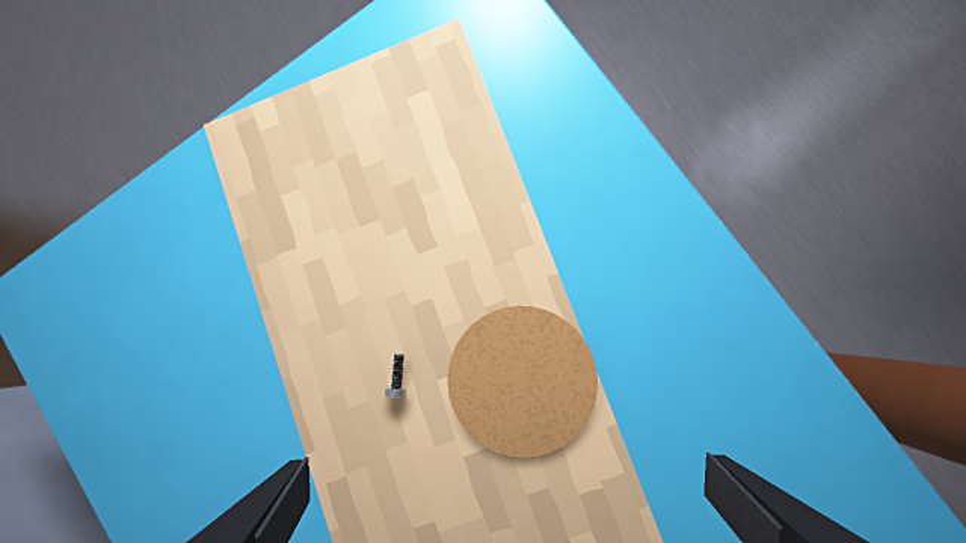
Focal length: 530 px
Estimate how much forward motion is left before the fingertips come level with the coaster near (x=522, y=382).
about 0.221 m

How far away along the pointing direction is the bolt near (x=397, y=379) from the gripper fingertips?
about 0.228 m

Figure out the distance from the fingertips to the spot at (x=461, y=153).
about 0.290 m

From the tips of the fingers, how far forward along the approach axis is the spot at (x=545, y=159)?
about 0.260 m

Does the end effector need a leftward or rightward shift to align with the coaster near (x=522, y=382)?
right

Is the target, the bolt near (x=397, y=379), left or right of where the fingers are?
left

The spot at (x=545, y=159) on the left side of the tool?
no

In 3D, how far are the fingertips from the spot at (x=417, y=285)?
about 0.256 m

